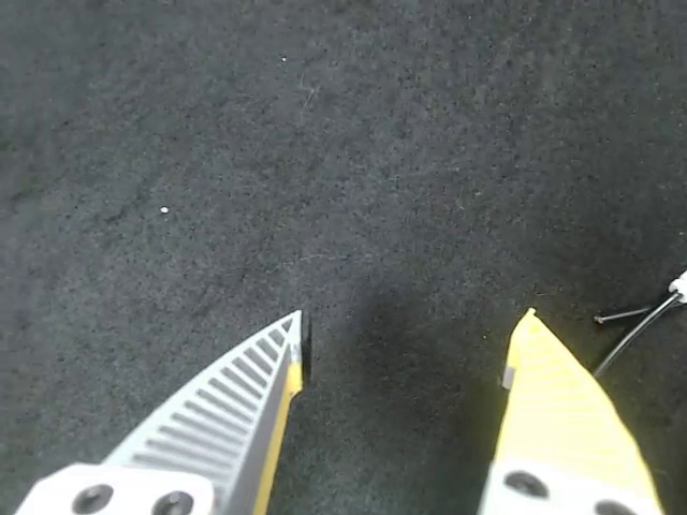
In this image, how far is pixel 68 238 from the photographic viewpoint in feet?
0.520

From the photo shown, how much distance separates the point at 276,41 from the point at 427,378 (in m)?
0.122

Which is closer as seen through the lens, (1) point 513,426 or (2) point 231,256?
(1) point 513,426

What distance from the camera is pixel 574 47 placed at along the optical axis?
0.539 feet

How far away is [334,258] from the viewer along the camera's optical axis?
161 millimetres

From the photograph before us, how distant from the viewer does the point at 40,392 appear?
157mm

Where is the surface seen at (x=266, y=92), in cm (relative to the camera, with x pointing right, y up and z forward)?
(-2.1, 5.2, 16.1)

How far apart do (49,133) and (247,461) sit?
131mm

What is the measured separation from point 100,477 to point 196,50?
0.132 metres

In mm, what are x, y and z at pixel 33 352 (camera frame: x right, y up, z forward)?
(-96, -33, 158)

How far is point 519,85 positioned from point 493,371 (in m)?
0.096

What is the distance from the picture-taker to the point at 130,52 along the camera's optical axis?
16.0 centimetres

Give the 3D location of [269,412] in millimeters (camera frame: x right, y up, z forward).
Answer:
(-12, -32, 97)

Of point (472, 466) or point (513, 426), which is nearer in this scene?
point (513, 426)

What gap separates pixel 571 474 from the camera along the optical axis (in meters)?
0.075

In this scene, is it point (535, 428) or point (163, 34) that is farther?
point (163, 34)

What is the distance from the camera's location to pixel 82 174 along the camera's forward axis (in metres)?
0.159

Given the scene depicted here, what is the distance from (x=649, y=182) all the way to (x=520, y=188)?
4.4 cm

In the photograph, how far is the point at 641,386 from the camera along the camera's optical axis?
0.164 m

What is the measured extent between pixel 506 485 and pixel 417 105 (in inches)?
4.80

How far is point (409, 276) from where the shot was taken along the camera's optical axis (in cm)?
16.1
